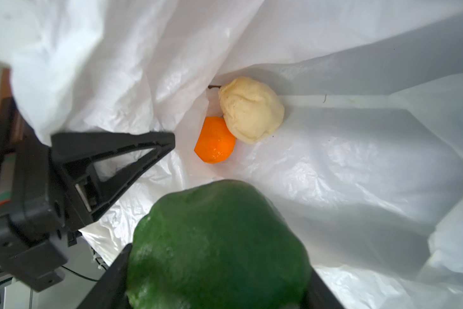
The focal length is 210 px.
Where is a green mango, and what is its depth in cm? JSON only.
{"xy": [219, 243], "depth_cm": 6.8}
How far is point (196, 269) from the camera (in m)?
0.07
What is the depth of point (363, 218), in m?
0.23
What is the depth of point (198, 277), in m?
0.06
